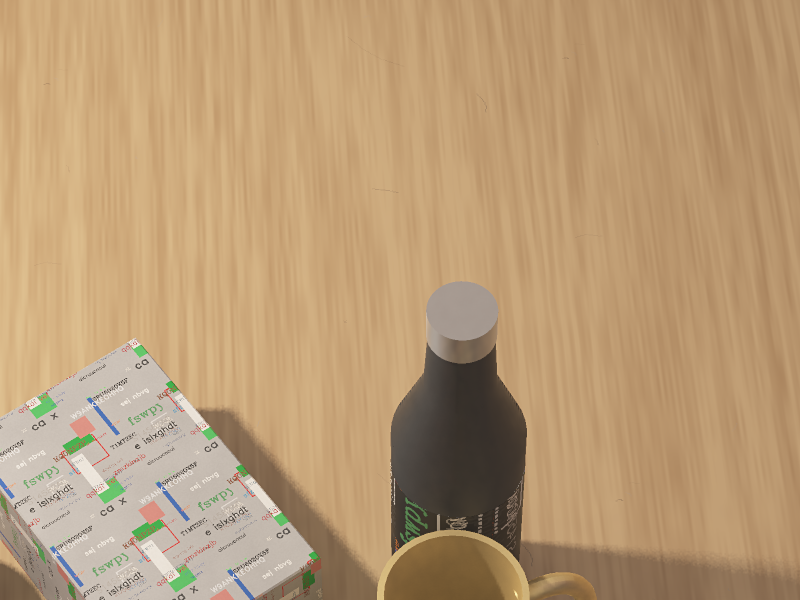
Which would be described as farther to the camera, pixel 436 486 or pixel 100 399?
pixel 100 399

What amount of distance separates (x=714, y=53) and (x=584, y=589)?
0.40 m

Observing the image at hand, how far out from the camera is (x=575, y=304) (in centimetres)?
156.0

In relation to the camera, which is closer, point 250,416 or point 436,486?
point 436,486

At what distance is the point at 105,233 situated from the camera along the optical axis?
1.59 m

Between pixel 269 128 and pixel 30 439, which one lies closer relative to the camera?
pixel 30 439

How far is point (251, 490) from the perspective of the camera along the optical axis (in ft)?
4.66

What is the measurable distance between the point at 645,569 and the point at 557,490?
60 millimetres

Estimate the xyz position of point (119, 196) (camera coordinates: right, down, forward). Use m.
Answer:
(-0.146, -0.054, 1.599)

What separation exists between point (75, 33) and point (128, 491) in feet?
1.11

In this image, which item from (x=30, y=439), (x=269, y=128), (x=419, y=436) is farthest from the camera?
(x=269, y=128)

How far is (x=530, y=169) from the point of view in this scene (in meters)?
1.61

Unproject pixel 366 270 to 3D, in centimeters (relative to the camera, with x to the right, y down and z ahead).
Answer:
(-1.7, -1.5, 157.2)

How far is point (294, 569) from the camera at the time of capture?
4.585 feet

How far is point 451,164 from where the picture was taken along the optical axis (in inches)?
63.44

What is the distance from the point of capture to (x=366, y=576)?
146.9cm

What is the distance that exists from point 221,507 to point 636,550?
0.21 metres

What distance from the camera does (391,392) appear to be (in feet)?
5.02

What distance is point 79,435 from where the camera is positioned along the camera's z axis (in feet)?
4.72

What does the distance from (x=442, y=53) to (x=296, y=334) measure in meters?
0.20

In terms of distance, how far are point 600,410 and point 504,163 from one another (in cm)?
16.1

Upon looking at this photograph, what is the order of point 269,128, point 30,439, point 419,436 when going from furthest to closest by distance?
point 269,128, point 30,439, point 419,436

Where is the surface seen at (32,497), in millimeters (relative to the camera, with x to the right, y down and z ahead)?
(-170, 91, 1420)
